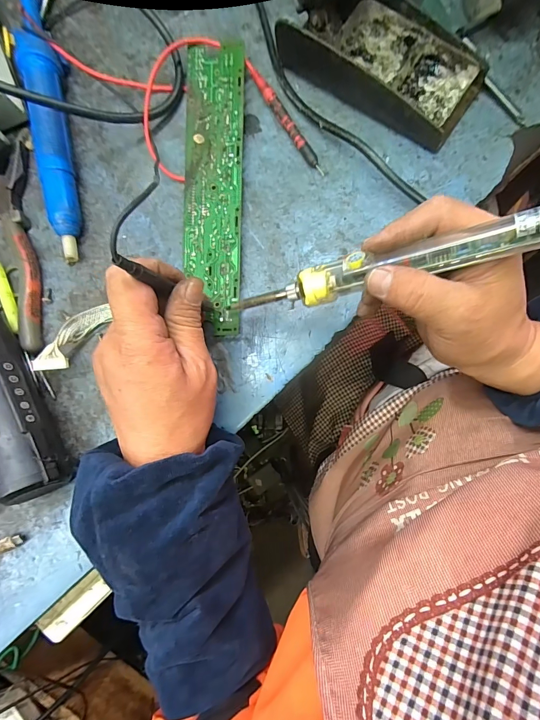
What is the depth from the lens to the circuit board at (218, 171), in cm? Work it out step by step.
Opposite edges: (223, 43), (216, 335)
Real span across the line of sight ~ 24.9 cm
Apparent span = sqrt((223 - 216)**2 + (335 - 43)**2) = 292 px
Focal length ~ 350 px
Distance = focal length * real span / apparent span = 350 * 24.9 / 292 = 29.8 cm
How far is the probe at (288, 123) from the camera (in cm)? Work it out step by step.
Opposite edges: (246, 58), (322, 173)
Real span across the line of sight ~ 11.9 cm
Apparent span = sqrt((322 - 246)**2 + (173 - 58)**2) = 138 px
Distance = focal length * real span / apparent span = 350 * 11.9 / 138 = 30.2 cm
